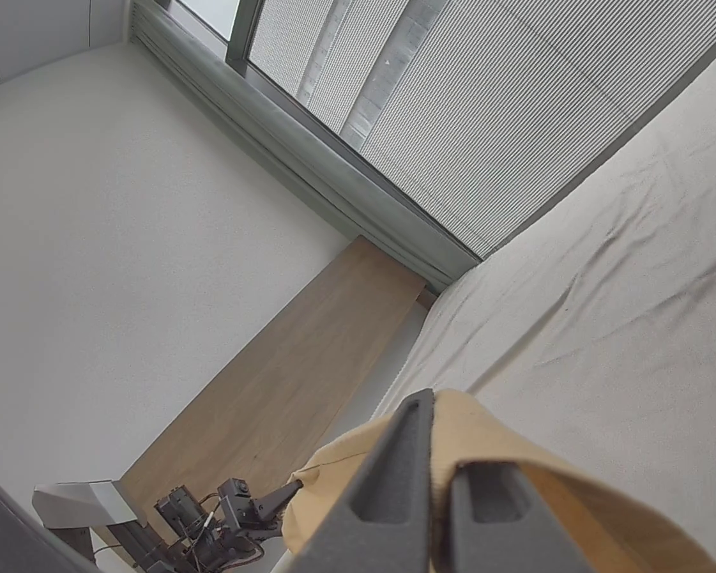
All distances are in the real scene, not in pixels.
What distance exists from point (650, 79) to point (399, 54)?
899mm

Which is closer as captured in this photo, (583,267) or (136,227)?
(583,267)

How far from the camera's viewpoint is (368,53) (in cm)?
111.3

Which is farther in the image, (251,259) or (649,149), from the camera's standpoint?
(251,259)

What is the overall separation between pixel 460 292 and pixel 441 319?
13.3 cm

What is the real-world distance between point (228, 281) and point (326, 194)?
1.829 ft

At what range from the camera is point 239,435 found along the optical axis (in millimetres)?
1017

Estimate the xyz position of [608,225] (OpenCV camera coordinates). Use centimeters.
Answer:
(51.0, -11.0, 54.5)

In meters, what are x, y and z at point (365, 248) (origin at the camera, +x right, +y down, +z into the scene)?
(0.030, -0.171, 1.530)

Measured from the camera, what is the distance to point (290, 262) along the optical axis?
1.45m

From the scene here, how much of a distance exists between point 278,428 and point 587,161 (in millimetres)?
1354

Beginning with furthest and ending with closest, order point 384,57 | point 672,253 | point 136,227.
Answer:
point 136,227 → point 384,57 → point 672,253

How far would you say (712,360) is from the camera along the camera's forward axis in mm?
207

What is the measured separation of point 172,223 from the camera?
1319 millimetres

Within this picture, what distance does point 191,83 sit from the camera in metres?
1.50

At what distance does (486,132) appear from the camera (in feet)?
3.42

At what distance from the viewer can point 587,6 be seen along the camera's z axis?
59.3 cm

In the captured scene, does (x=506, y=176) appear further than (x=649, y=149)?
Yes

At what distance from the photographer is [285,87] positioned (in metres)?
1.46

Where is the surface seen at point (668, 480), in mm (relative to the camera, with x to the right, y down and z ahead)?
(253, 190, 194)

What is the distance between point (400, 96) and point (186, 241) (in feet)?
3.41

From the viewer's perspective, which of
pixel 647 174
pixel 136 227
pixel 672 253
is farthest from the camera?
pixel 136 227

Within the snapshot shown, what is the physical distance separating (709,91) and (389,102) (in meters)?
1.11
